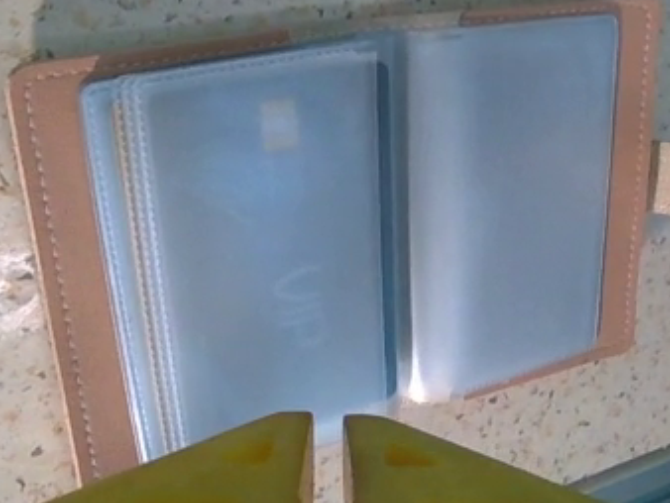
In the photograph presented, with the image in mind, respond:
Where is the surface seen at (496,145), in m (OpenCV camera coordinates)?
(0.039, -0.026, 0.187)

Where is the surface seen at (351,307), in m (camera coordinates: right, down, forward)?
(0.004, 0.013, 0.184)

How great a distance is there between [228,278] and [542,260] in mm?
89

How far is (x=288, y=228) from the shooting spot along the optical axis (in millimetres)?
169

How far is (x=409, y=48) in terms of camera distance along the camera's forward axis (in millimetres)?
168

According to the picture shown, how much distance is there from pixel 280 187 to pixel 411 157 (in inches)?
1.32

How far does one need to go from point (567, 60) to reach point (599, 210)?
45mm

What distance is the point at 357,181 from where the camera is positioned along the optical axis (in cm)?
17.2

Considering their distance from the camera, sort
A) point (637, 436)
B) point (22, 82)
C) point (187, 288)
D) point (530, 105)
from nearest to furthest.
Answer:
point (22, 82) < point (187, 288) < point (530, 105) < point (637, 436)

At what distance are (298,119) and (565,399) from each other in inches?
5.70

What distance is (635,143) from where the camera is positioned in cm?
20.5

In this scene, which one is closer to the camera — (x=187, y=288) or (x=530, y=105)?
(x=187, y=288)

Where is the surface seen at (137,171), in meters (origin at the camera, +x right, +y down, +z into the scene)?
(-0.038, -0.016, 0.149)

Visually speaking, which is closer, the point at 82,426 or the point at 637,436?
the point at 82,426

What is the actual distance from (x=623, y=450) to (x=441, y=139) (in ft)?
0.513

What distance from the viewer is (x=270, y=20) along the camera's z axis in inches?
6.39

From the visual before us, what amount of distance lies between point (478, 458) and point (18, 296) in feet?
0.366

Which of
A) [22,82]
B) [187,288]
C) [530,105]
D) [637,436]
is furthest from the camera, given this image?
[637,436]

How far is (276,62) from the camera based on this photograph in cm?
15.3

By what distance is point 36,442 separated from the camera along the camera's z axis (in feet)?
0.562

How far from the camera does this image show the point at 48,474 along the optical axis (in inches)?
6.90

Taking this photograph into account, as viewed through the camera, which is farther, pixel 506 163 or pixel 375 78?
pixel 506 163

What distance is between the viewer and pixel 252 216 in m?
0.163
